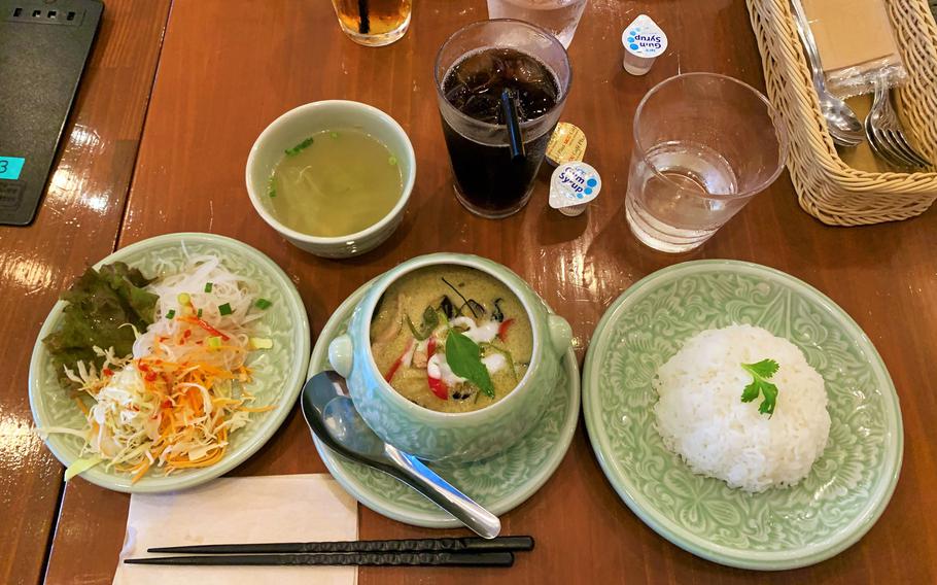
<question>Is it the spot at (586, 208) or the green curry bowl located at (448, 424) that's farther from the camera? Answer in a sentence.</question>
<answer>When the spot at (586, 208) and the green curry bowl located at (448, 424) are compared by camera distance, the farther is the spot at (586, 208).</answer>
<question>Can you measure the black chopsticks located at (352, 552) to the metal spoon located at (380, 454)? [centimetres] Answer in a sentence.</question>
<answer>distance from the black chopsticks located at (352, 552) to the metal spoon located at (380, 454) is roughly 5.8 centimetres</answer>
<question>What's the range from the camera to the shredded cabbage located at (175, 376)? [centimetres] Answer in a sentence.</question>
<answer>Relative to the camera, the shredded cabbage located at (175, 376) sits at a depth of 44.0 centimetres.</answer>
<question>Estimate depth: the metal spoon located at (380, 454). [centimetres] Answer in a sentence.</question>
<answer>The metal spoon located at (380, 454) appears at a camera distance of 40.7 centimetres.</answer>
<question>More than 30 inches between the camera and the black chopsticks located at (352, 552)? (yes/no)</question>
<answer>no</answer>
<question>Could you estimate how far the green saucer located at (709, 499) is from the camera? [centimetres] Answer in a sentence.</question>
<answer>The camera is separated from the green saucer located at (709, 499) by 41.7 centimetres.</answer>
